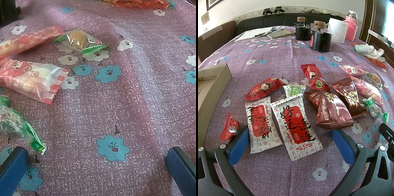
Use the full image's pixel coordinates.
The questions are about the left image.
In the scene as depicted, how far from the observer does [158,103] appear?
135 mm

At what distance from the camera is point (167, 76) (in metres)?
0.16

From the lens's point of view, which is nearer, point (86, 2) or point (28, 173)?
point (28, 173)

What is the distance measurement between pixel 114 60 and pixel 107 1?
143mm

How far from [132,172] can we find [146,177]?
11 millimetres

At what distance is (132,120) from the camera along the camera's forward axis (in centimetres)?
12.7

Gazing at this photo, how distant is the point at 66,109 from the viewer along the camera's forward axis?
0.438 feet

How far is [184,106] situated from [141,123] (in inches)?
1.78

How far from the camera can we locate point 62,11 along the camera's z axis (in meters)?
0.22

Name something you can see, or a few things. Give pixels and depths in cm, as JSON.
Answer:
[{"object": "green-ended wrapped candy", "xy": [12, 122], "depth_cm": 10.7}]

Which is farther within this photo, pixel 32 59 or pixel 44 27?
pixel 44 27

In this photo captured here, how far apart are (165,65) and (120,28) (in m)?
0.08

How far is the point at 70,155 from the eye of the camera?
4.35 inches

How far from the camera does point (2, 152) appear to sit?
0.11 metres

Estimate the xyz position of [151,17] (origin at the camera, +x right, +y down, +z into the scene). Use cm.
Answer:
(8.3, -12.7, 22.8)

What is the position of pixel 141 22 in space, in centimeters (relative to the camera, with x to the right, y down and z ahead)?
(6.4, -11.1, 21.8)

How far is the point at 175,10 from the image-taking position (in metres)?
0.24
